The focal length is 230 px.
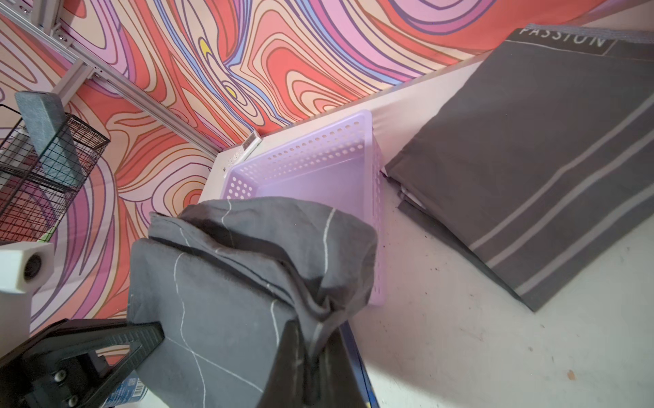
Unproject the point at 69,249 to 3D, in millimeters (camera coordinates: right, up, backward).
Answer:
(-579, -99, -534)

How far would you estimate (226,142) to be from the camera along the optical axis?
2.567 ft

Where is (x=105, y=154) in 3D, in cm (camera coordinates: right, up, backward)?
(-55.5, 12.2, -60.0)

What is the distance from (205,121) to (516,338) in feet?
2.683

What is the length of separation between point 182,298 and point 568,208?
0.358 meters

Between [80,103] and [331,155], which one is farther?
[80,103]

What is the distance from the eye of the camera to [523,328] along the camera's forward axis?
21.8 centimetres

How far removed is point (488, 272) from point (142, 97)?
87.6cm

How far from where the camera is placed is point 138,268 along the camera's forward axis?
0.669 feet

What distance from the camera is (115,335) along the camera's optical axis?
191 millimetres

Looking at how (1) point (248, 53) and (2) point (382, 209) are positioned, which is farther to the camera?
(1) point (248, 53)

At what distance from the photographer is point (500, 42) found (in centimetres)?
36.2

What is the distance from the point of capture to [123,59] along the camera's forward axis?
0.575m

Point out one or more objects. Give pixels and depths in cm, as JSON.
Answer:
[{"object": "basket", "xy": [318, 155], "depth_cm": 43.1}, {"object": "grey striped cloth", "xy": [531, 159], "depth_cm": 25.5}]

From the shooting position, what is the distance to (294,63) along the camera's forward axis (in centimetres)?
48.1

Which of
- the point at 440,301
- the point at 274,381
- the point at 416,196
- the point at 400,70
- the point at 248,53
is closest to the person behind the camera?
the point at 274,381

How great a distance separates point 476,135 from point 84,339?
45.3 centimetres

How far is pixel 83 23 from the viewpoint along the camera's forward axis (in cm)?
50.9
